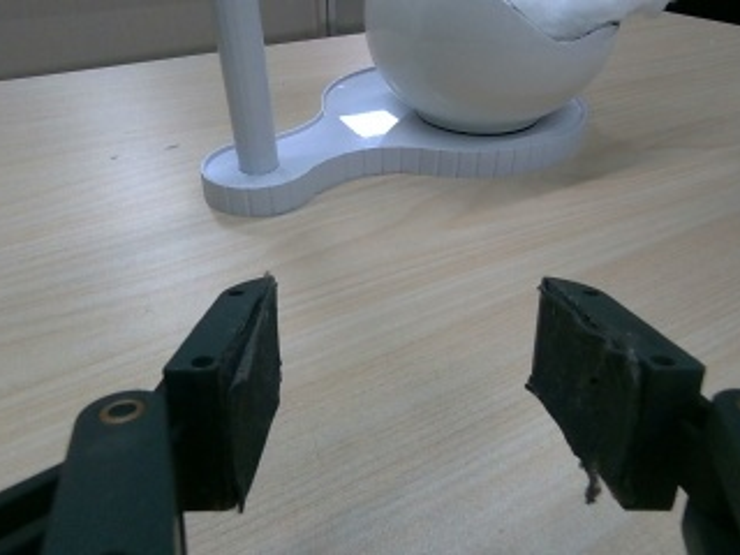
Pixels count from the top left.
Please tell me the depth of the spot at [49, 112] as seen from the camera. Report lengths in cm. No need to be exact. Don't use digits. thirty-four centimetres
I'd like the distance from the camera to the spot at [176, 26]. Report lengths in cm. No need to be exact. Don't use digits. one hundred thirty-five centimetres
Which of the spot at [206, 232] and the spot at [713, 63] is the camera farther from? the spot at [713, 63]
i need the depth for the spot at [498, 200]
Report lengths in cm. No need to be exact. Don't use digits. twenty-five centimetres
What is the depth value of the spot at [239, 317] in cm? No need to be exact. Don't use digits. eight centimetres
